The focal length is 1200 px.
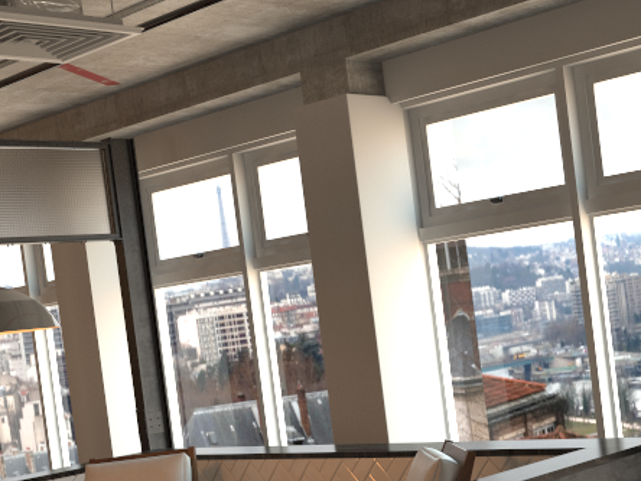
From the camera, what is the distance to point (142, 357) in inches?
320

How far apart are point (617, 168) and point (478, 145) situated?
38.2 inches

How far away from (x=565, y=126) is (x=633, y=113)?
368 millimetres

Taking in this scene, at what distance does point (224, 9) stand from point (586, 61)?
6.16 feet

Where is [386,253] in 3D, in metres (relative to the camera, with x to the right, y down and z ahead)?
(0.37, 0.07, 6.80)

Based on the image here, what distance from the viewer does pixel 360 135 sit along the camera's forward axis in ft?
22.3

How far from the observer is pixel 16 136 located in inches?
378

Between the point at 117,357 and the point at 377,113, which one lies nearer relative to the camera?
the point at 377,113

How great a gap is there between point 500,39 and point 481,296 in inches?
56.0

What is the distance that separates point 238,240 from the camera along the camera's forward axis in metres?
8.25

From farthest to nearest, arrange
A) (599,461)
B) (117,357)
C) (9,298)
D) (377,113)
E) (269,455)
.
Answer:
(117,357) > (377,113) > (269,455) > (9,298) > (599,461)

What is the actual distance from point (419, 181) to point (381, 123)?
1.34 ft

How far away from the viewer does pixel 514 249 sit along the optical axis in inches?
257

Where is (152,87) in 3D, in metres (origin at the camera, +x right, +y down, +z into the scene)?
(-1.01, -0.96, 8.27)

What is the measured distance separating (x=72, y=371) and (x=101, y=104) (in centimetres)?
189

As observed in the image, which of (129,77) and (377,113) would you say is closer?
(377,113)

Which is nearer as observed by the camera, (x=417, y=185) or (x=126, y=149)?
(x=417, y=185)

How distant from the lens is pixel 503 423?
21.8ft

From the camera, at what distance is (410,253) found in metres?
6.92

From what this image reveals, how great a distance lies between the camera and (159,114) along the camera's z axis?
27.0 feet

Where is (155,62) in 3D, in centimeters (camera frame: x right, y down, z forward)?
(-93, -104, 772)

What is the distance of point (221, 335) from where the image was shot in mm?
8624

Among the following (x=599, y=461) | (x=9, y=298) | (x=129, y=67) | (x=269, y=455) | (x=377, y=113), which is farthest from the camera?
(x=129, y=67)
